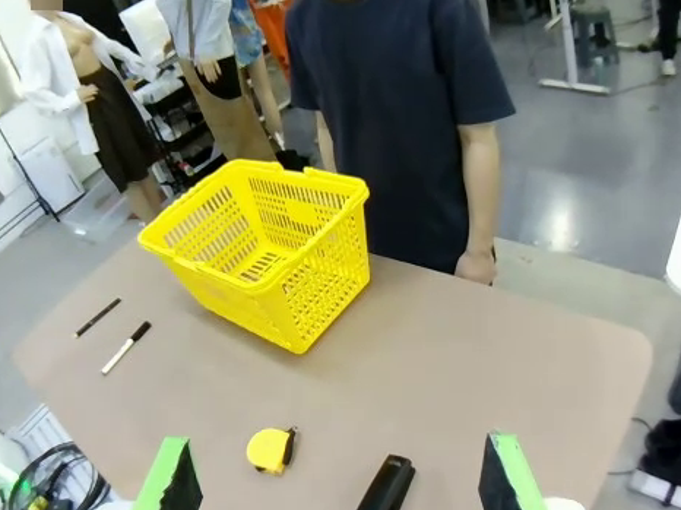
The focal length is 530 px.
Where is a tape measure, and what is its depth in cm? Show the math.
Pixel: (271, 447)
Endpoints: (271, 428), (271, 474)
Size in the image = 474 - 428 = 46 px
Real size: about 6.4 cm
Distance from the camera = focal length * real size / size in the image = 530 * 6.4 / 46 = 73.7 cm
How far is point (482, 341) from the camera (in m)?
0.745
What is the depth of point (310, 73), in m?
0.906
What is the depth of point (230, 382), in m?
0.910
